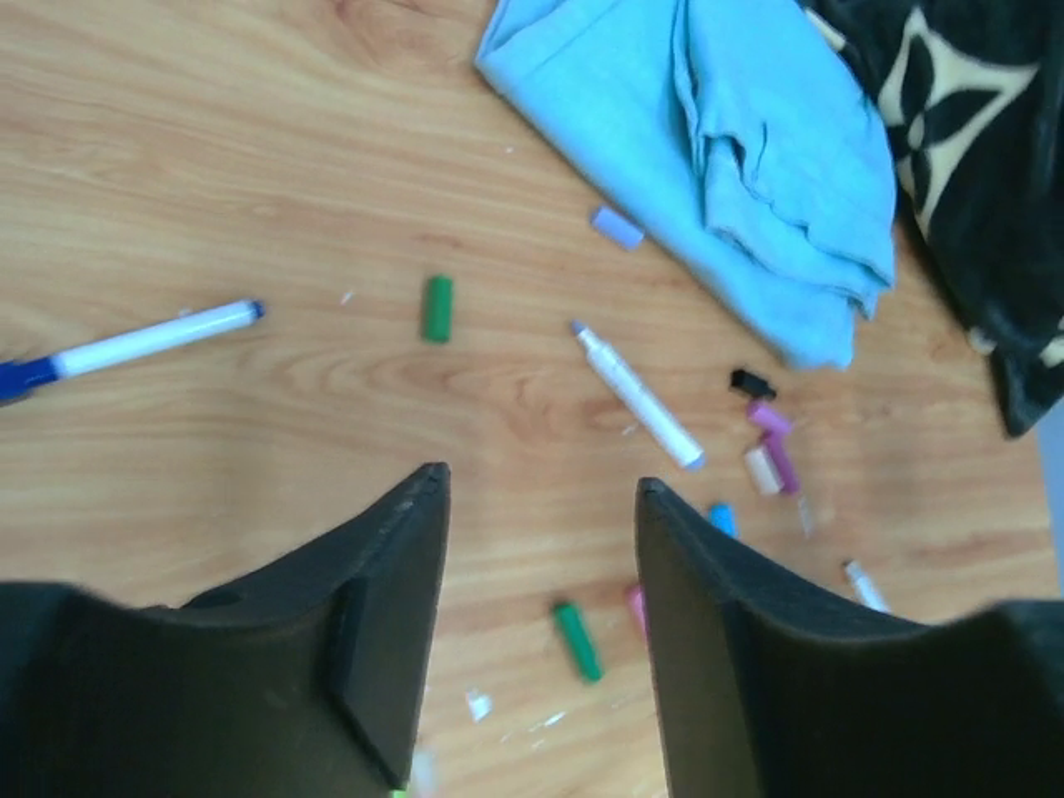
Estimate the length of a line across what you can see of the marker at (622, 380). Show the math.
Real span ~ 11.3 cm
Endpoints: (572, 323), (700, 468)
Span in the image = sqrt((700 - 572)**2 + (468 - 323)**2) = 193 px
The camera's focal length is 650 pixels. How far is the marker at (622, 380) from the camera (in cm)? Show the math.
Depth = focal length * real span / span in the image = 650 * 11.3 / 193 = 38.1 cm
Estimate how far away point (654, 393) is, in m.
0.374
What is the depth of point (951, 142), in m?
0.467
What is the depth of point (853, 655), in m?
0.045
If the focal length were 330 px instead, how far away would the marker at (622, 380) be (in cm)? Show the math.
Depth = focal length * real span / span in the image = 330 * 11.3 / 193 = 19.3 cm
